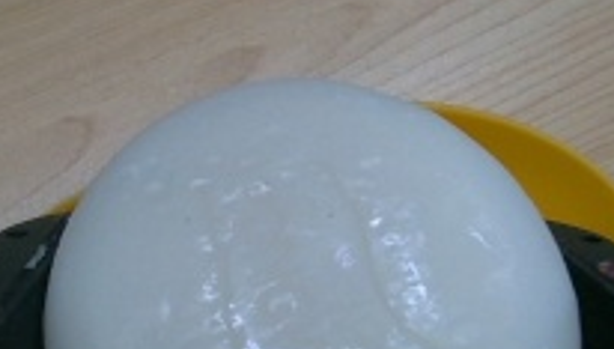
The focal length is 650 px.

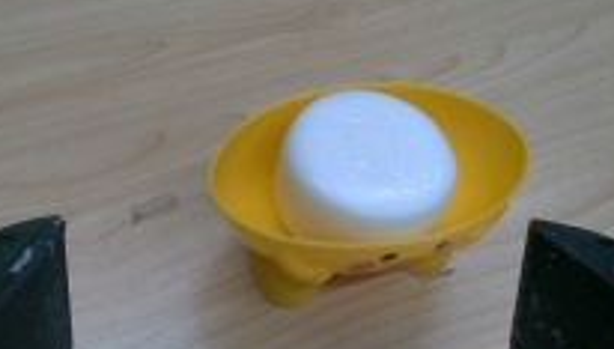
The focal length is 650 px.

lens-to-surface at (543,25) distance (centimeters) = 41.7
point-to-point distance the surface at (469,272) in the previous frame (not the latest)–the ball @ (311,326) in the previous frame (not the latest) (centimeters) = 1.8
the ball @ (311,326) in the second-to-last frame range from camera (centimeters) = 6.3
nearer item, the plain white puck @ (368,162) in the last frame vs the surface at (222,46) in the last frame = plain white puck @ (368,162) in the last frame
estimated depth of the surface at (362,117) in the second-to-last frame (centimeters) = 7.7
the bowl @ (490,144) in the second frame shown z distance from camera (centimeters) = 27.2
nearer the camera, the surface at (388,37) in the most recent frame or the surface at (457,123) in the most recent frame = surface at (457,123) in the most recent frame
